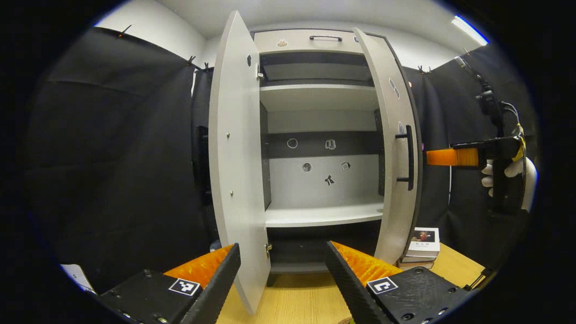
What's the camera's distance to the grey cabinet at (324, 134) in cm?
70.0
Between point (242, 76) and the grey cabinet at (324, 134), how far is it in cm?
46.9
What depth does the camera see point (242, 76) at in cm?
30.5
what depth is point (159, 270) at
[cm]
54.3
